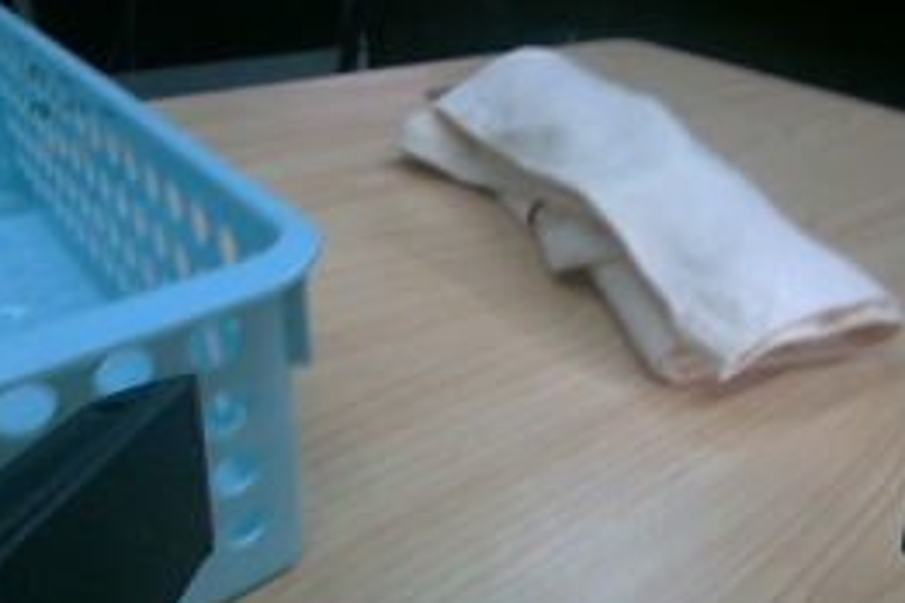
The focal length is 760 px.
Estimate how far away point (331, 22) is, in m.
2.069
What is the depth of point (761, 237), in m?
0.245
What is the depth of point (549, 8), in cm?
106.9
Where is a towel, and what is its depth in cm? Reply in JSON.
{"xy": [650, 220], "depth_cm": 25.5}
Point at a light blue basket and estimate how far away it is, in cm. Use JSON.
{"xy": [147, 226], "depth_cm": 20.1}
